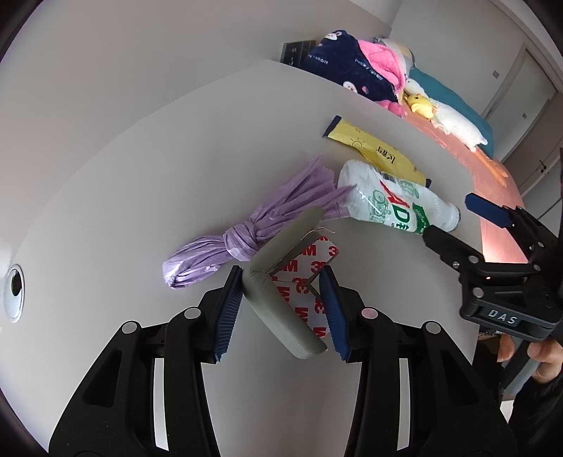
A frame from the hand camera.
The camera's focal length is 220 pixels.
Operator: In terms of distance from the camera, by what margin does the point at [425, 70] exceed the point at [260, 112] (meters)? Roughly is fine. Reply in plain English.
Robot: It's 1.40 m farther away.
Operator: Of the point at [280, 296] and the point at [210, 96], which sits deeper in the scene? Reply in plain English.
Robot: The point at [210, 96] is further.
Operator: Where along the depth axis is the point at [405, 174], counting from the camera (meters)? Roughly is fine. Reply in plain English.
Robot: Maybe 0.23 m.
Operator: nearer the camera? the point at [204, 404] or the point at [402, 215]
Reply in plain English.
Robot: The point at [204, 404].
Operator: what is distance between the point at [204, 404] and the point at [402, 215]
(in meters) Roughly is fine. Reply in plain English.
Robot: 0.19 m
